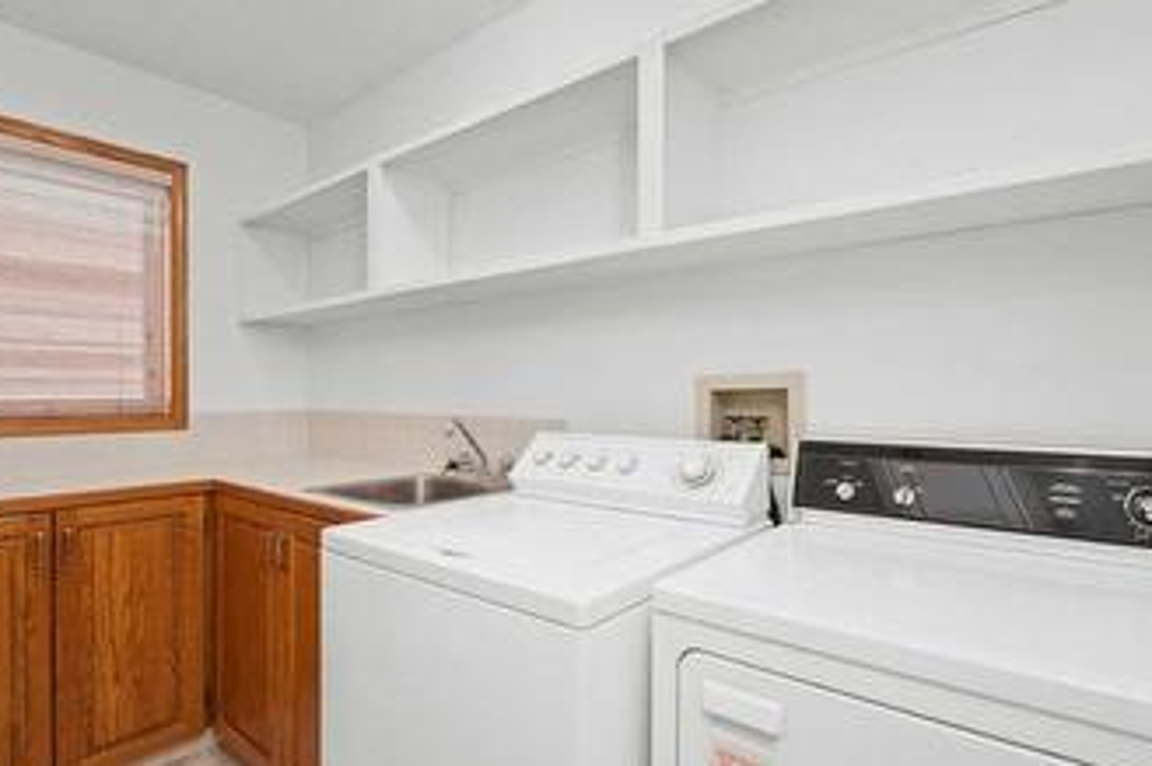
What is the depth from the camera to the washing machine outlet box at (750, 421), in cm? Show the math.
Edge pixels: (697, 423), (805, 423)
True size across the line of sight ~ 26.5 cm
Apparent size = 805 - 697 = 108 px
Focal length ~ 640 px
Distance = focal length * true size / apparent size = 640 * 26.5 / 108 = 157.0 cm
